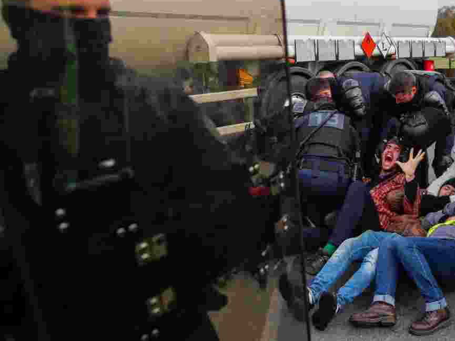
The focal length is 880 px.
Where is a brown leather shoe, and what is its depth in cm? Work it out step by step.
Location: (375, 316)
Edge pixels: (350, 320), (396, 312)
Apparent size = √((396 - 350)² + (320 - 312)²) = 47 px
Real size ≈ 25.5 cm
Depth = focal length × real size / apparent size = 880 × 25.5 / 47 = 477.4 cm
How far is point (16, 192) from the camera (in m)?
2.828
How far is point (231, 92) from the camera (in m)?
3.267
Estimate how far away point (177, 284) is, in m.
3.095
